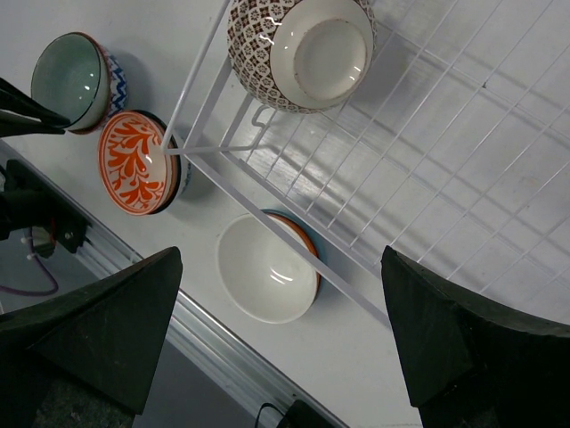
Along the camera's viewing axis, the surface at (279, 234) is 282mm out.
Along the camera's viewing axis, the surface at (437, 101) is 308mm out.
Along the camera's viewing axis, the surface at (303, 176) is 379mm out.
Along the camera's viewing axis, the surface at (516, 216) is 300mm out.
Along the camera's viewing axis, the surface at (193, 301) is 488mm out.
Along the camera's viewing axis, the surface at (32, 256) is 627mm out.
